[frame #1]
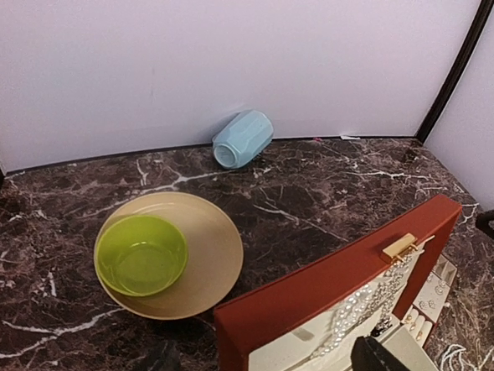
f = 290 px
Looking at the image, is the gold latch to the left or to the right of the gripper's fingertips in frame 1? Right.
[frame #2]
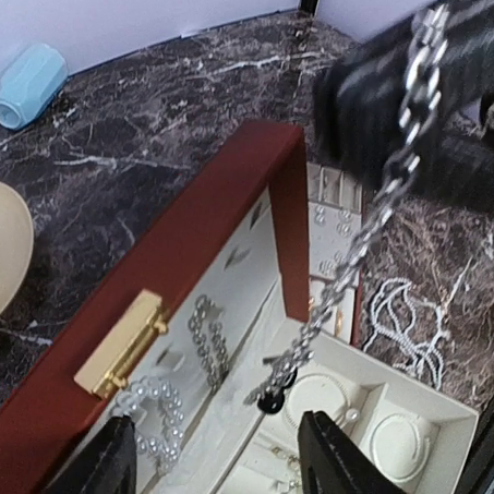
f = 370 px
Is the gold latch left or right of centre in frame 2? Left.
